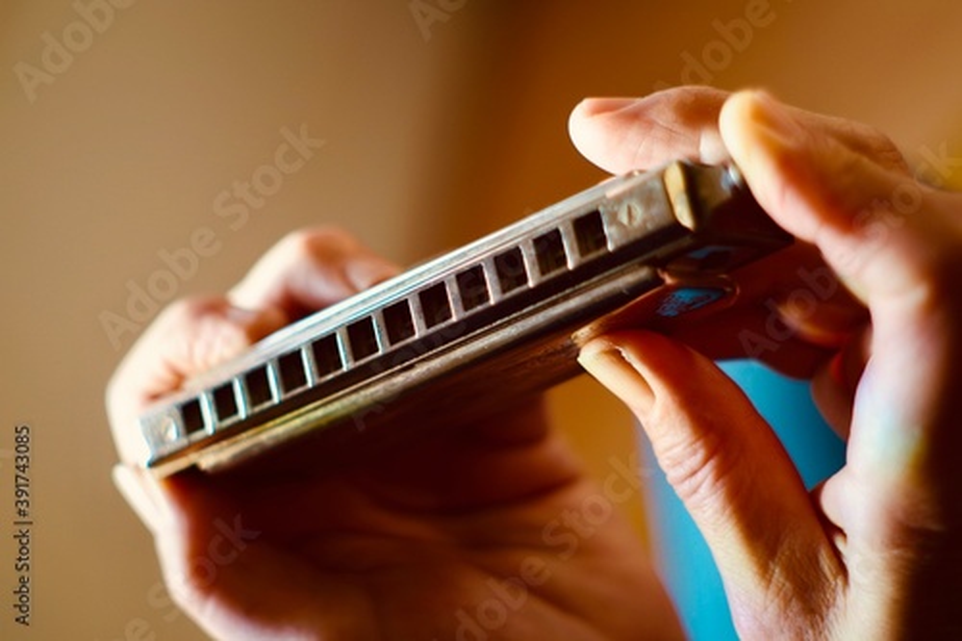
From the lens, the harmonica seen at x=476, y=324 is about 25.3 centimetres away.
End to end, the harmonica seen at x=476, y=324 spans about 12.0 centimetres.
